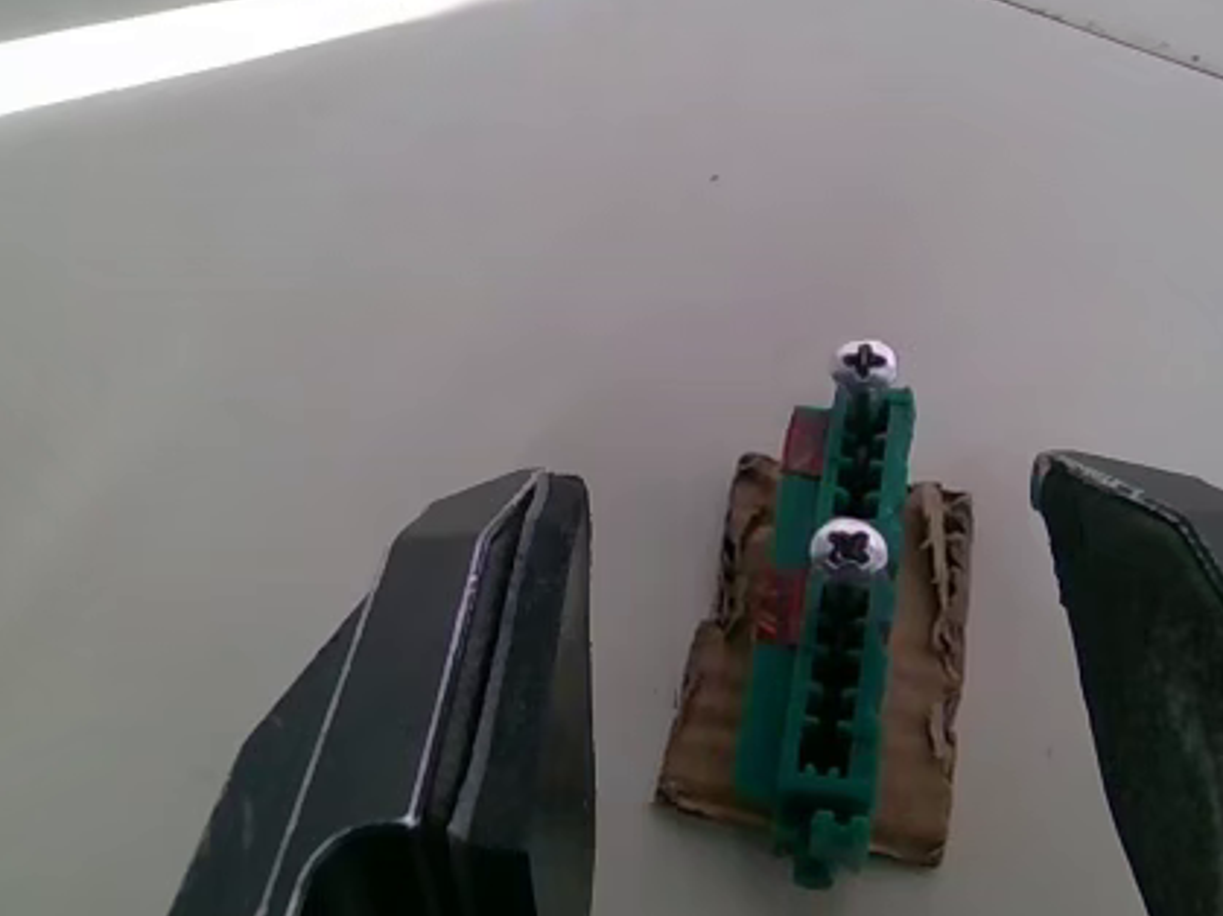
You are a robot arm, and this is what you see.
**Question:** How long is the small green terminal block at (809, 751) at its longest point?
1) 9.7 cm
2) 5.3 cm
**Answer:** 2) 5.3 cm

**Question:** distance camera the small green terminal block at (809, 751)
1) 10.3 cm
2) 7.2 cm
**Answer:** 1) 10.3 cm

